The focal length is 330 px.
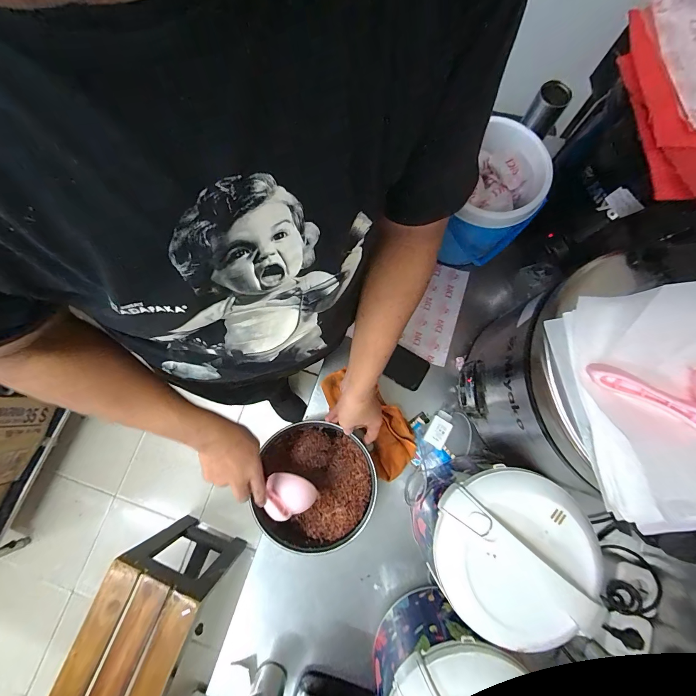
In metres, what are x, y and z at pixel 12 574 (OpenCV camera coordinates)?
(-1.344, 0.908, 1.314)

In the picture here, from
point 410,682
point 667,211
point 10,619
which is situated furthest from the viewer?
point 10,619

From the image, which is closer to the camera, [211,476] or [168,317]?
[168,317]

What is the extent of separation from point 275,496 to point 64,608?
4.742ft

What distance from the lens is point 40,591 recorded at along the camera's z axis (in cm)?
130.9

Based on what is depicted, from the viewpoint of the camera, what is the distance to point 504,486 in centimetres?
52.2

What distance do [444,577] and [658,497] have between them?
315 millimetres

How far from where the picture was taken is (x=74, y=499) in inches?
55.74

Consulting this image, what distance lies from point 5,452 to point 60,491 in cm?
35.1

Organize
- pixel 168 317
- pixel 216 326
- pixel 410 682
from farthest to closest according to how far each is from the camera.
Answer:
pixel 410 682 > pixel 216 326 > pixel 168 317

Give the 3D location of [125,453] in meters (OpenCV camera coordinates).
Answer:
(-0.971, 0.462, 1.432)

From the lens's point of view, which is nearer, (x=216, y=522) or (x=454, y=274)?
(x=454, y=274)

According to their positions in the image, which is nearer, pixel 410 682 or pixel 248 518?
pixel 410 682

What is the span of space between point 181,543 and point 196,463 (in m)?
0.32

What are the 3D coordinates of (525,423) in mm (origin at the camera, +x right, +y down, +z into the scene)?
(265, 113, 489)

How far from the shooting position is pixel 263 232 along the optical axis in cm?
23.3

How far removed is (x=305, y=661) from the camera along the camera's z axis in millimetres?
670

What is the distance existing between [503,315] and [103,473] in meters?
1.65

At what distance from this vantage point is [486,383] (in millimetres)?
593

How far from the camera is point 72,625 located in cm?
128.1

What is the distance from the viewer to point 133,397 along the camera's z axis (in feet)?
1.37

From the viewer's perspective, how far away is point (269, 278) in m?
0.27

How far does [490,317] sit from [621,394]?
0.52 meters
